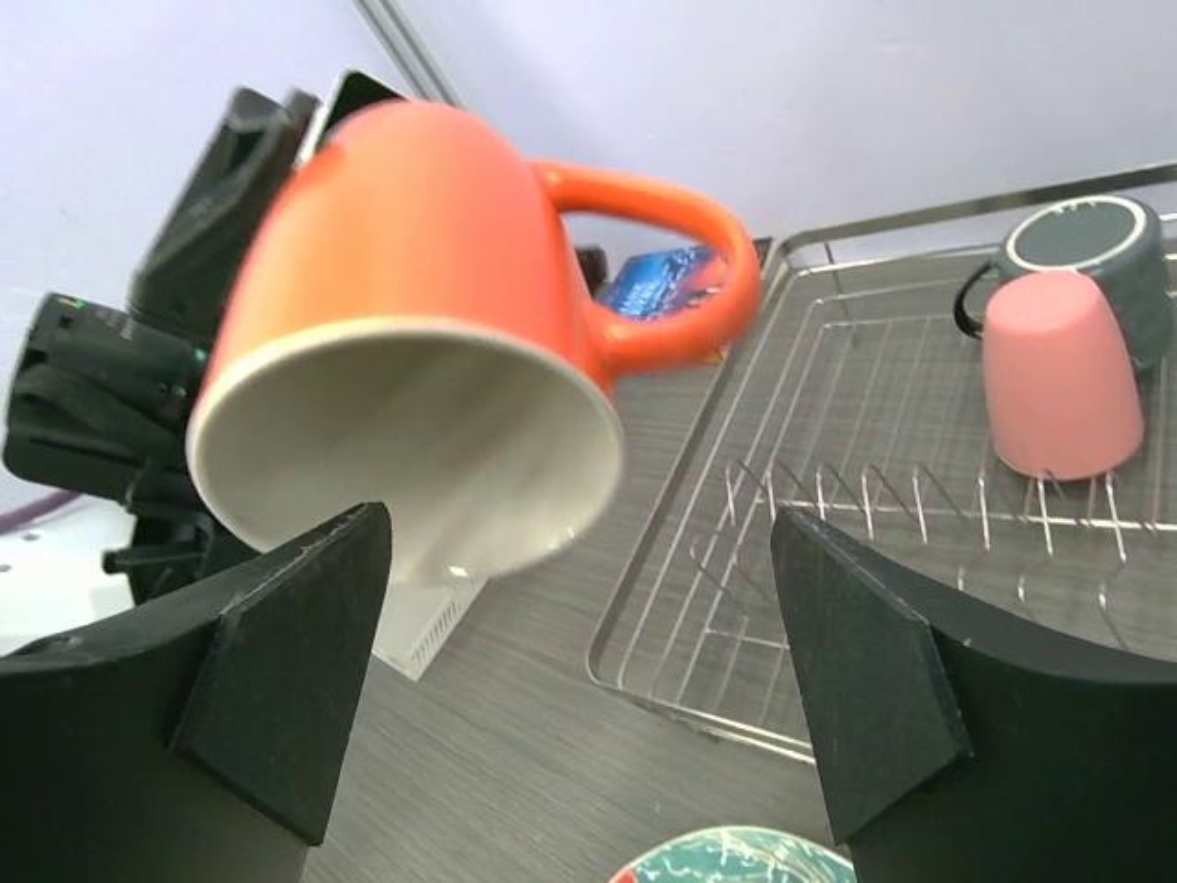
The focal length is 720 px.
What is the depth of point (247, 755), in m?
0.091
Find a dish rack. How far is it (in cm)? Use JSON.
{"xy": [843, 412], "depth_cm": 58.4}
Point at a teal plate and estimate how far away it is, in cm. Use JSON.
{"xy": [718, 854], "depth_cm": 38.5}
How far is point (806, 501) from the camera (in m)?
0.543
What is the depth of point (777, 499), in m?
0.557
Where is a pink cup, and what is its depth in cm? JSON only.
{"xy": [1060, 385], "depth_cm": 38.2}
